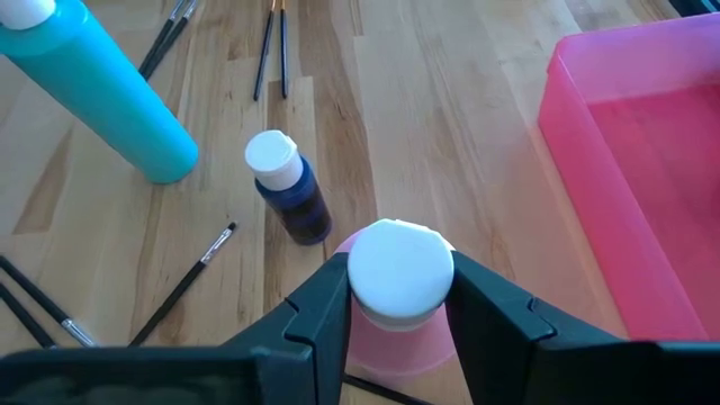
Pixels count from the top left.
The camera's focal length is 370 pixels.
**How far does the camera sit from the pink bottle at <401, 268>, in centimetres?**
9.0 cm.

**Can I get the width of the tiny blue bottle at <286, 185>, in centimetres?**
3.1 cm.

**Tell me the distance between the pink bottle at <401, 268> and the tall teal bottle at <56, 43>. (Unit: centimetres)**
22.8 cm.

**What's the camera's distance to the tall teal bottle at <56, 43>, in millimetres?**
194 mm.

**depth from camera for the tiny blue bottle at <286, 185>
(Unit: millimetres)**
202 mm.

